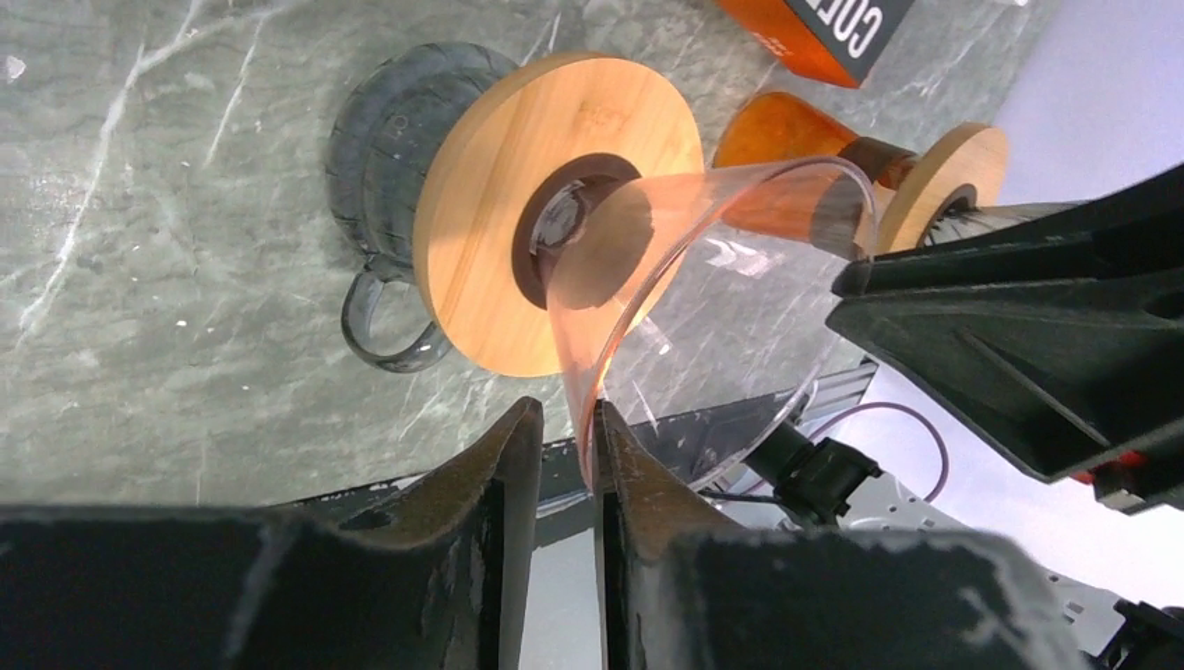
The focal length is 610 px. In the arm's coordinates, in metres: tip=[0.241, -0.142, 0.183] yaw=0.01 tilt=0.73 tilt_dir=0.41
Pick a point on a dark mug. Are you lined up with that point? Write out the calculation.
Dark mug: pixel (370, 147)
Where the gripper would land if lowered straight down: (438, 296)
Gap right in the picture ≈ 0.014 m (measured in the arm's xy plane; from this camera angle, the point appears left of the landing spot)
Gap up in the picture ≈ 0.025 m
Picture right, in the arm's axes = (cos(yaw), sin(yaw)) = (cos(0.01), sin(0.01)) = (1.000, 0.010)
Picture up, in the arm's axes = (-sin(yaw), cos(yaw)) = (-0.010, 1.000)
Move = gap right * picture right + gap up * picture up = 0.014 * (1.000, 0.010) + 0.025 * (-0.010, 1.000) = (0.014, 0.025) m
Target = tip + move = (0.241, -0.142) + (0.014, 0.025) = (0.255, -0.117) m
Distance to move = sqrt(0.014^2 + 0.025^2) = 0.029 m
Lined up (within 0.02 m)? 0.029 >= 0.02, so no
